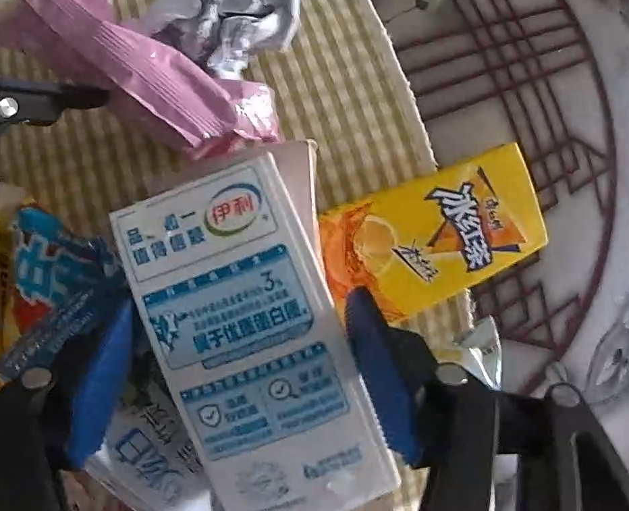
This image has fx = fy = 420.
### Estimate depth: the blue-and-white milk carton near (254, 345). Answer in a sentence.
The range from the camera to the blue-and-white milk carton near (254, 345) is 4.4 inches.

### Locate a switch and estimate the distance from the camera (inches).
This photo doesn't show any switch.

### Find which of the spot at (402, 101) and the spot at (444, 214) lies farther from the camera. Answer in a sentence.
As for the spot at (402, 101) and the spot at (444, 214), the farther away is the spot at (402, 101).

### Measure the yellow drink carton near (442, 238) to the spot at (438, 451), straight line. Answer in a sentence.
The direct distance between the yellow drink carton near (442, 238) and the spot at (438, 451) works out to 5.1 inches.

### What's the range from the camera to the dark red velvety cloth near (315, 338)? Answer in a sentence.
I'd need a view that shows the dark red velvety cloth, and this one doesn't.

